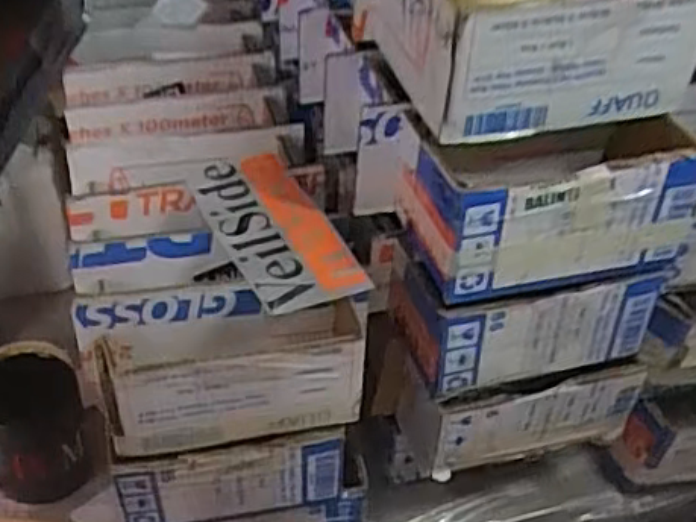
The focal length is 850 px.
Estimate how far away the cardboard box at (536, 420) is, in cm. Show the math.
Edge pixels: (396, 420), (626, 423)
Physical size ≈ 16.5 cm
Size in the image = √((626 - 396)² + (423 - 420)²) = 230 px
Depth = focal length · physical size / size in the image = 850 · 16.5 / 230 = 61.0 cm
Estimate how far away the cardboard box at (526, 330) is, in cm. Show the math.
Edge pixels: (388, 301), (648, 327)
Physical size ≈ 17.3 cm
Size in the image = √((648 - 388)² + (327 - 301)²) = 261 px
Depth = focal length · physical size / size in the image = 850 · 17.3 / 261 = 56.3 cm
